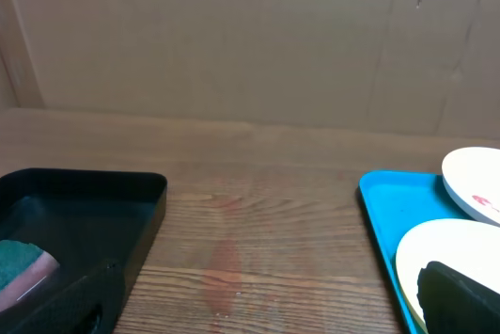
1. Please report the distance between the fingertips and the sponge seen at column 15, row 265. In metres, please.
0.273 metres.
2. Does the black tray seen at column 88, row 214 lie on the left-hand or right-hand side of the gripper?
Left.
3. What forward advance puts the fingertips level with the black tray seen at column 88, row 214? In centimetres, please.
22.2 centimetres.
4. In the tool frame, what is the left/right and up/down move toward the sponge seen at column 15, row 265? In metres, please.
0.216 metres left and 0.114 metres down.
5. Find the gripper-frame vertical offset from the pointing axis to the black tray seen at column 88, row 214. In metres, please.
0.132 metres down.
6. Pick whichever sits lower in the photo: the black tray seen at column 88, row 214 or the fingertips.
The fingertips.
